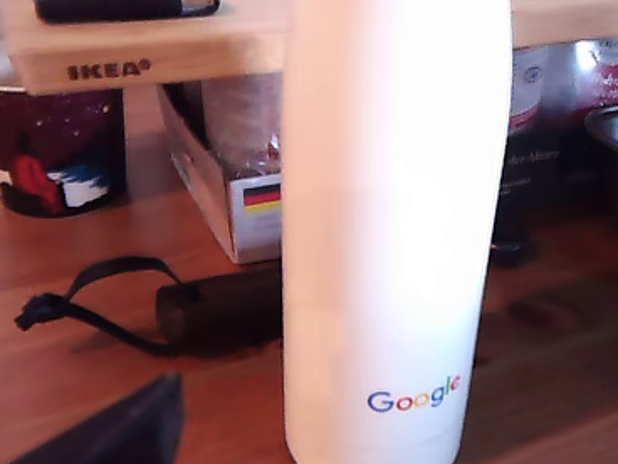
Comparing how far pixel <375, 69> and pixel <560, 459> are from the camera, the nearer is pixel <375, 69>.
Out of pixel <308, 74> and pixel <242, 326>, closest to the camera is pixel <308, 74>.
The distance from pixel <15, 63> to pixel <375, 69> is 6in.
